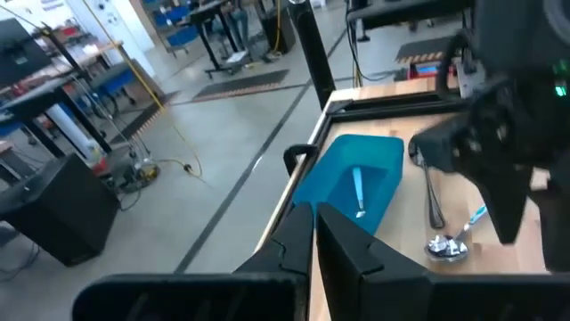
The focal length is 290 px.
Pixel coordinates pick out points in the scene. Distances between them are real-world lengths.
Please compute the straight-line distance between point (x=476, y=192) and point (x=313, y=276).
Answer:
The estimated distance from point (x=313, y=276) to point (x=476, y=192) is 0.27 m.
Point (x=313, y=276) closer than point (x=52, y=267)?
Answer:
Yes.
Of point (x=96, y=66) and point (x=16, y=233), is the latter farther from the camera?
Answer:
No.
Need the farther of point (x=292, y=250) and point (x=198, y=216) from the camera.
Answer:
Between point (x=198, y=216) and point (x=292, y=250), the one that lies farther from the camera is point (x=198, y=216).
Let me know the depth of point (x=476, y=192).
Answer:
Point (x=476, y=192) sits 0.43 m from the camera.
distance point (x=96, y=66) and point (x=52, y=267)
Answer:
The 3D distance between point (x=96, y=66) and point (x=52, y=267) comes to 3.24 m.
